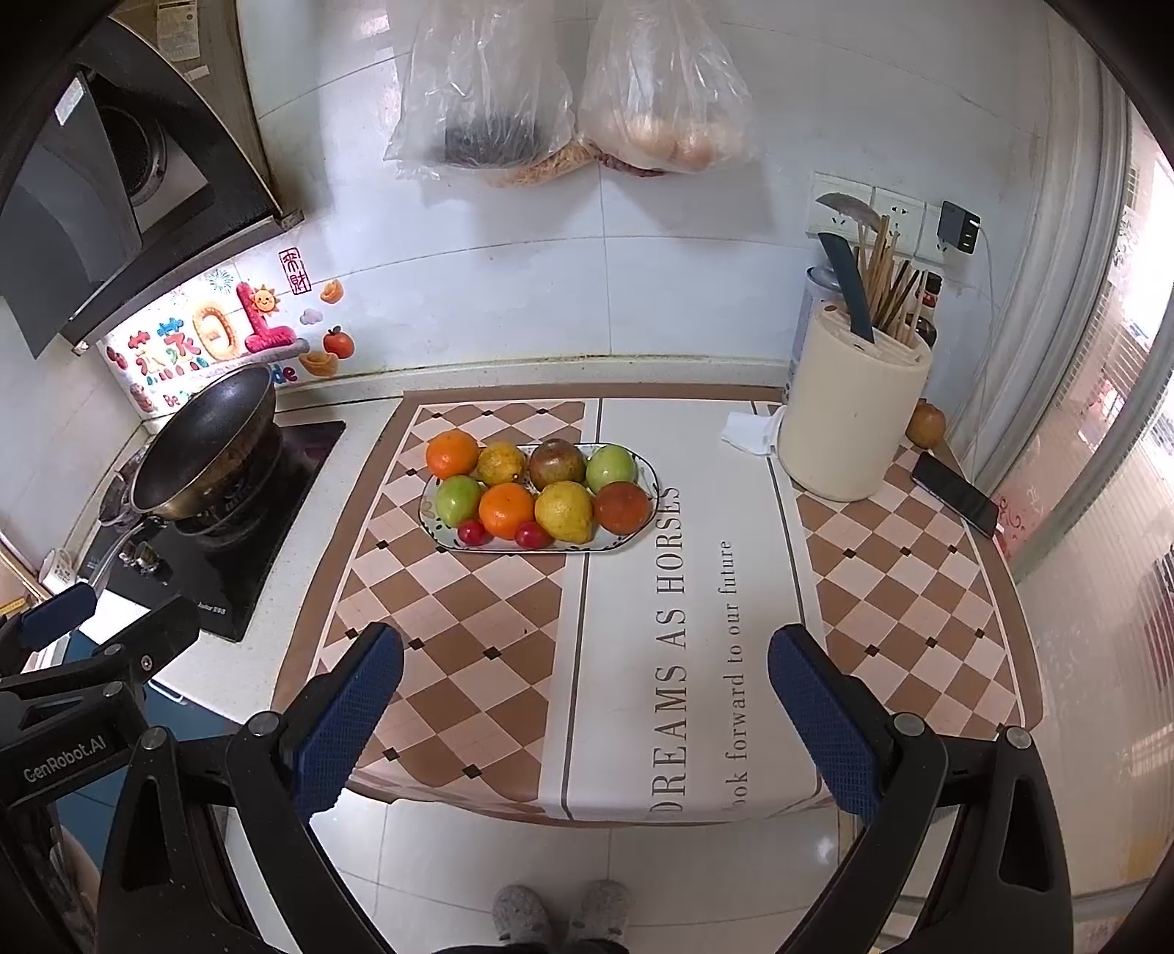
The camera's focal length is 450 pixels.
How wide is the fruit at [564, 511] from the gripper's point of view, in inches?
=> 2.3 in
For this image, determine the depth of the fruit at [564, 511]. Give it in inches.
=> 17.8 in
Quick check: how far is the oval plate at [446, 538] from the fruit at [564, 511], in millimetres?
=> 143 mm
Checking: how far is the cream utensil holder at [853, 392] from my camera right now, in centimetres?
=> 39.8 cm
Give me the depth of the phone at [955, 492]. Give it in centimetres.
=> 48.2 cm
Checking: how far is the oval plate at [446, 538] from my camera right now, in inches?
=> 19.3 in
